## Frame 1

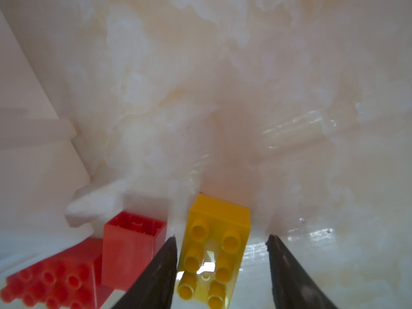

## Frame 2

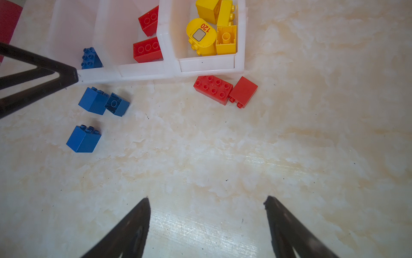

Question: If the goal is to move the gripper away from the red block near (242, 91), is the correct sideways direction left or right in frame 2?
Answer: left

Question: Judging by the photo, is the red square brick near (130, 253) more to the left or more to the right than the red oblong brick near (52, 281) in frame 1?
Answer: right

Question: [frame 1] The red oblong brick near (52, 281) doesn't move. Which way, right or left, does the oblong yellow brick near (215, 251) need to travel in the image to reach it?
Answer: left

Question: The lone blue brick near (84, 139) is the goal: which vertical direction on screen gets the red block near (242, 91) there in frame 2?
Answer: down

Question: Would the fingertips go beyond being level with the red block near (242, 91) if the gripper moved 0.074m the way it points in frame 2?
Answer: no

